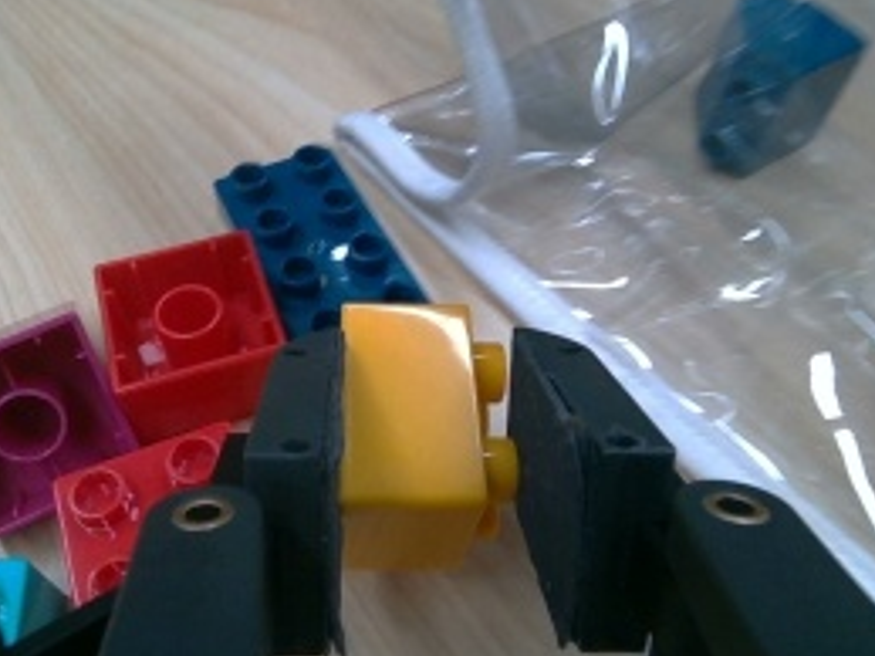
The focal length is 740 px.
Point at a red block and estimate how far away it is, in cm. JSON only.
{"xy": [187, 306], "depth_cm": 14.4}
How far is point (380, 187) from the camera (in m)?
0.190
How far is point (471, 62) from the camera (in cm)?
14.2
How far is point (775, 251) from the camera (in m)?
0.178
